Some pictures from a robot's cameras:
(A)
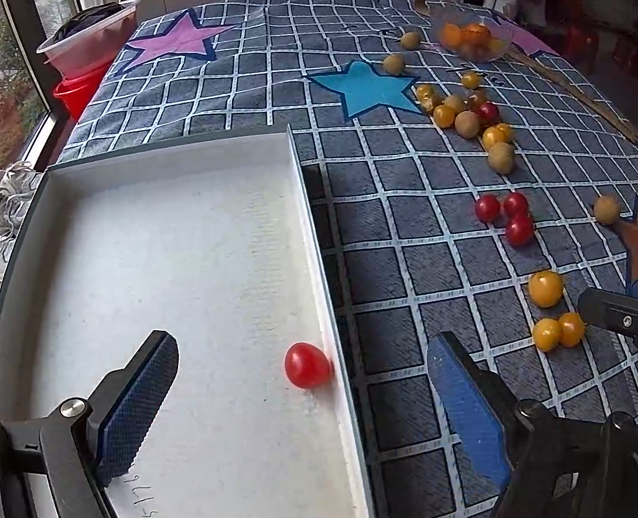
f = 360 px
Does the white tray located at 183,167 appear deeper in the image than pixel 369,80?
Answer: No
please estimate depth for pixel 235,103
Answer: Around 32 cm
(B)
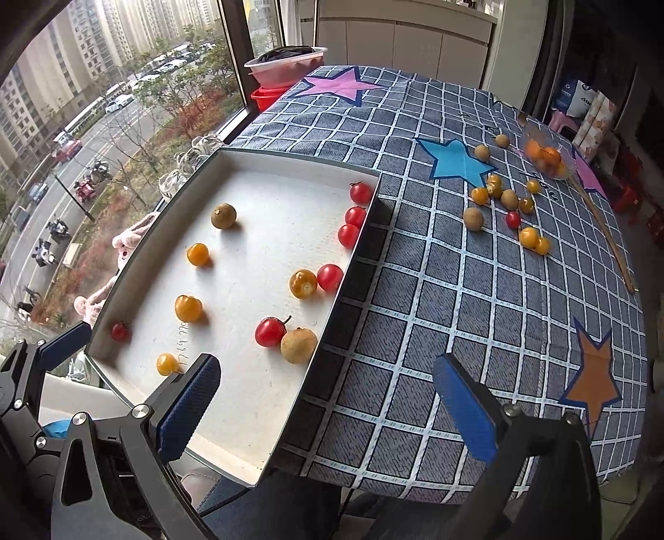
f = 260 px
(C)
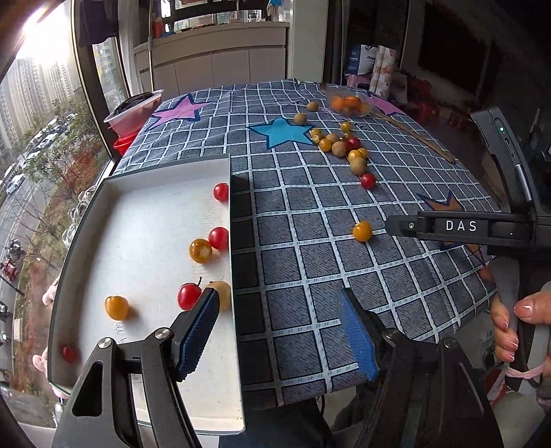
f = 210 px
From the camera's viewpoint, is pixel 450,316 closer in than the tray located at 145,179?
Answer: Yes
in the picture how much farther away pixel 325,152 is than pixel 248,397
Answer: Around 19 cm
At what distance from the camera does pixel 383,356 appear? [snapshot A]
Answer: Around 19 cm
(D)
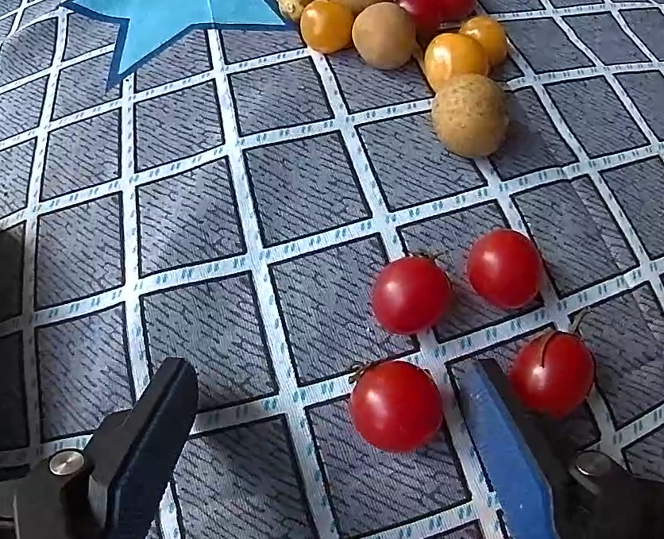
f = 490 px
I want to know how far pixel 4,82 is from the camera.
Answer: Around 19 cm
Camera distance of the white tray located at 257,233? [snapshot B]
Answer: Around 25 cm
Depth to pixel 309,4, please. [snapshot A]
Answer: Around 50 cm
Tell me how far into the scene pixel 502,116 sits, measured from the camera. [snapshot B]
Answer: Around 38 cm
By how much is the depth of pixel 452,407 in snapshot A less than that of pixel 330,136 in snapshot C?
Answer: 23 cm
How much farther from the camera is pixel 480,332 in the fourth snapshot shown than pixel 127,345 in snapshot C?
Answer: 7 cm
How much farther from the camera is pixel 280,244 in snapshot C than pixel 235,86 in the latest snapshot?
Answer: 4 cm
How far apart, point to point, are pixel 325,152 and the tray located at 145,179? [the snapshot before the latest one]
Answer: Around 28 cm
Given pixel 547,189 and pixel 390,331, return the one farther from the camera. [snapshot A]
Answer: Pixel 547,189
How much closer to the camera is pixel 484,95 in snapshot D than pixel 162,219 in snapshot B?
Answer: 9 cm
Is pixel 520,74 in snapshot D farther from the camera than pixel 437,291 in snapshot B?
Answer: No
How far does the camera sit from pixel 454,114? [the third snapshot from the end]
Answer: Around 37 cm
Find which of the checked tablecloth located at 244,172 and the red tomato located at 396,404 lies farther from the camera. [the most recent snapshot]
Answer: The checked tablecloth
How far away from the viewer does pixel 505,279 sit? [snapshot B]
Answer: Around 21 cm
